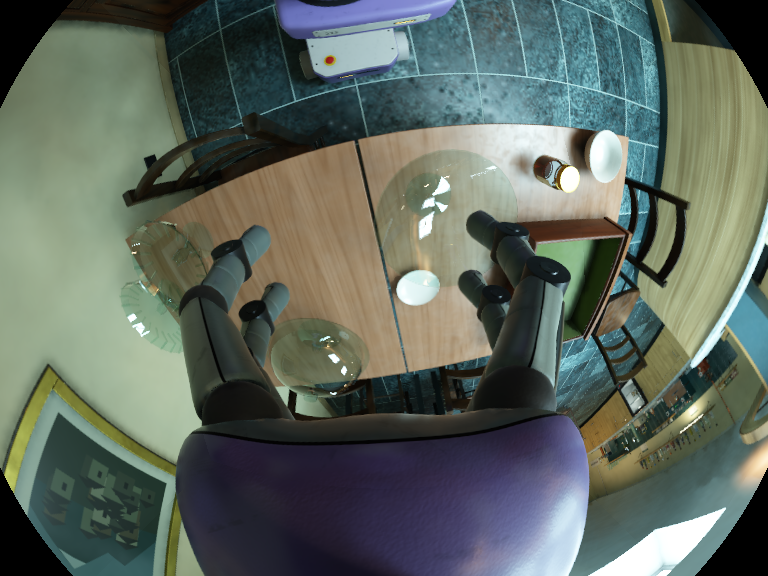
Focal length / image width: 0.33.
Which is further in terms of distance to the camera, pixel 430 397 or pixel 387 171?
pixel 430 397

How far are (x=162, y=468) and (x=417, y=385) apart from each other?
6.539ft

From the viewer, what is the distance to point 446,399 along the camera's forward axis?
992 mm

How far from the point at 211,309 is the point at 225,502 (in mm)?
56

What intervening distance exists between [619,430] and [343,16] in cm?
688.1

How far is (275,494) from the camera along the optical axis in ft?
0.08

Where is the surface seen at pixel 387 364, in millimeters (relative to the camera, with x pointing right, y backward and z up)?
(13, -898, -277)

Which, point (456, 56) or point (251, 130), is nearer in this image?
point (251, 130)

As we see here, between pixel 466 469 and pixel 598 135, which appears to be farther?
pixel 598 135

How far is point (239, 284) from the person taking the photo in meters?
0.09

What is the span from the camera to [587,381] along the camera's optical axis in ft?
9.81

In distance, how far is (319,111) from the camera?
99.0 centimetres

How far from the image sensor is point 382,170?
504 millimetres

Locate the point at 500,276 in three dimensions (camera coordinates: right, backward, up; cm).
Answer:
(33.8, -68.9, 3.3)

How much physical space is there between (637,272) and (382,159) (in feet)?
9.06

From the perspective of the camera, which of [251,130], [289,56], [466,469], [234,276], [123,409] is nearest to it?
[466,469]

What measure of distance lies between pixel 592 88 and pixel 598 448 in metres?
7.56

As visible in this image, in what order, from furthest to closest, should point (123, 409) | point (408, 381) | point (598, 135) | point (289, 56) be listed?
point (408, 381) → point (289, 56) → point (123, 409) → point (598, 135)

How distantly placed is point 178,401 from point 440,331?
3.647 ft

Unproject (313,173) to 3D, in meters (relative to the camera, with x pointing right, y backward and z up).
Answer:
(-0.151, -0.496, 0.246)

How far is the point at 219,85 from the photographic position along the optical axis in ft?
2.67

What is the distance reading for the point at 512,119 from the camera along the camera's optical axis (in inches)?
40.34

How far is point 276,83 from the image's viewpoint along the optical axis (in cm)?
87.2
